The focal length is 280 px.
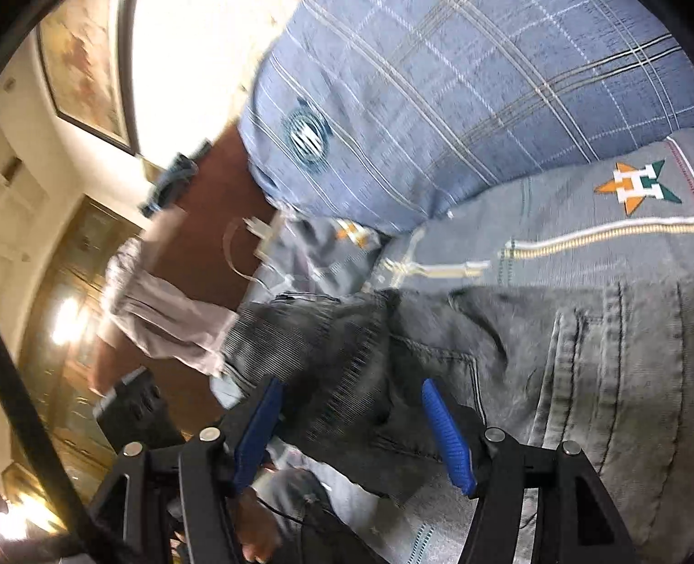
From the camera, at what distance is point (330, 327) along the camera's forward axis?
0.153 metres

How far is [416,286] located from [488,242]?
11.9 cm

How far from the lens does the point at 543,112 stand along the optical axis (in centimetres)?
22.9

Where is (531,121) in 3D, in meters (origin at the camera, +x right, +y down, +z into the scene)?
(0.221, -0.200, 0.248)

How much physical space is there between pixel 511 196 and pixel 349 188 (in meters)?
0.304

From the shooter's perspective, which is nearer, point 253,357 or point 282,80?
point 253,357

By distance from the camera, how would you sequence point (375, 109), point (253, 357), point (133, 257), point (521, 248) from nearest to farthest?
1. point (253, 357)
2. point (521, 248)
3. point (375, 109)
4. point (133, 257)

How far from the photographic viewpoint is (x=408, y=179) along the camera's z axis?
1.411ft

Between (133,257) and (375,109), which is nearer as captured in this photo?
(375,109)

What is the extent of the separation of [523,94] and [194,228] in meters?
0.718

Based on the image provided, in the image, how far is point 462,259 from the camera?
0.325 metres

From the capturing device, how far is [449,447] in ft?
0.253

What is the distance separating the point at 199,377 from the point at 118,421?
1.935 feet

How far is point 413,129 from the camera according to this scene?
361mm

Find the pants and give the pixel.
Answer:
(572,372)

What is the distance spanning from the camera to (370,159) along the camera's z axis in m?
0.446

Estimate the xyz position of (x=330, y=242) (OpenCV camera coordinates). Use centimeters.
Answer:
(-3.4, -8.1, 57.9)

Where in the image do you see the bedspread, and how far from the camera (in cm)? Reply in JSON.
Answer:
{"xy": [572, 212], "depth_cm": 19.9}

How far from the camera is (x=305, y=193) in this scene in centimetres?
59.9
